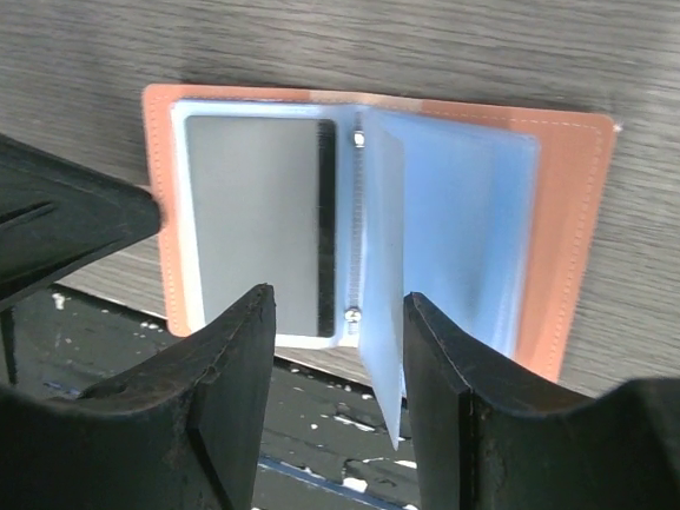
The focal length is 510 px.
From the lens, the spot at pixel 350,236 is about 189 mm away.
Depth comparison of the spot at pixel 142,339 and the spot at pixel 434,315: the farther is the spot at pixel 142,339.
Going straight from the spot at pixel 142,339 to the spot at pixel 295,54 covers 163 mm.
The spot at pixel 592,322 is at a depth of 185 mm.
The spot at pixel 50,331 appears at a camera distance of 279 mm.
Along the camera's viewing axis, the spot at pixel 295,54 is 182 mm out.
From the viewpoint of this photo, the spot at pixel 245,238 is 193 mm away.
